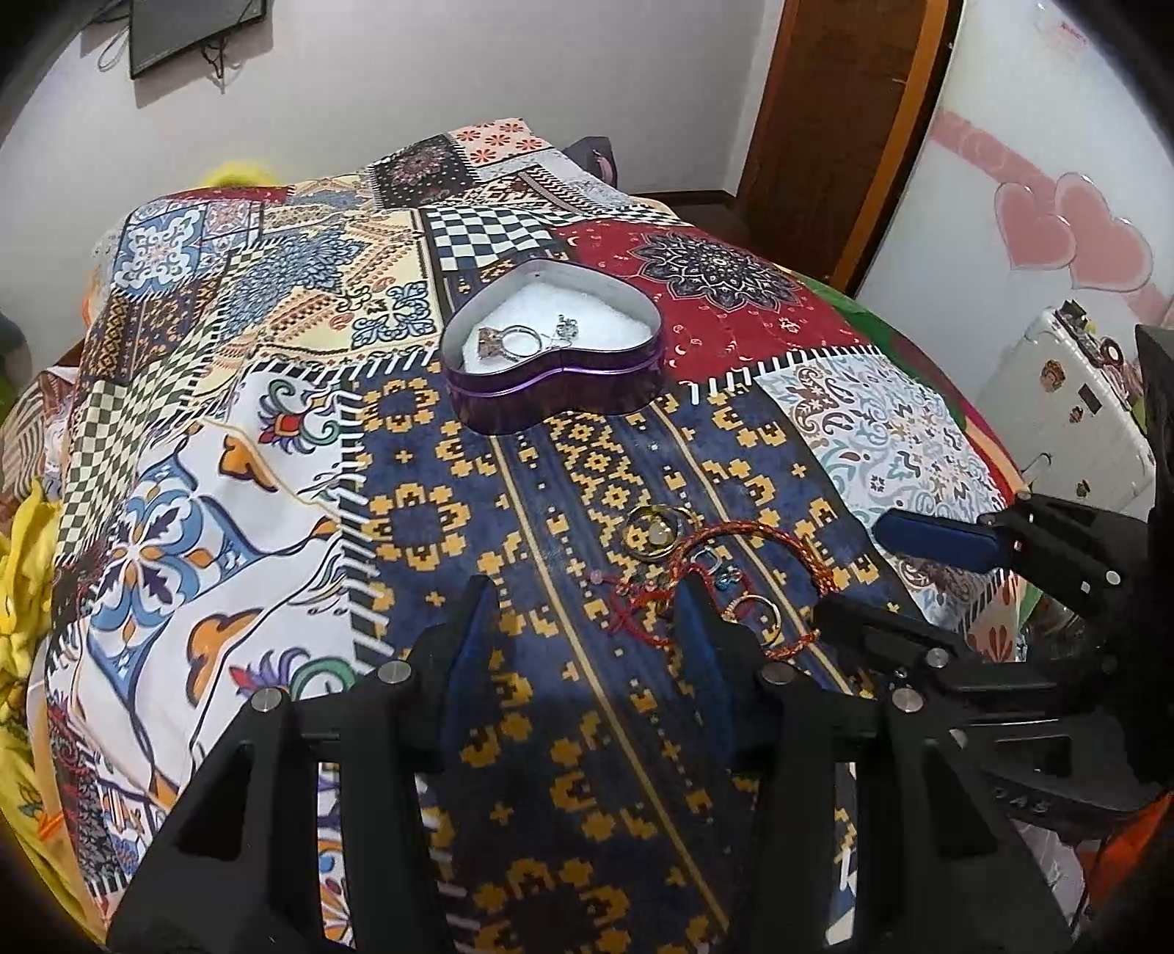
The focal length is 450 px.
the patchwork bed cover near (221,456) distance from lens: 14.5 centimeters
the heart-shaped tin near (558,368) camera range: 18.0 centimeters
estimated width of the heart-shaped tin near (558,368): 9.7 centimeters
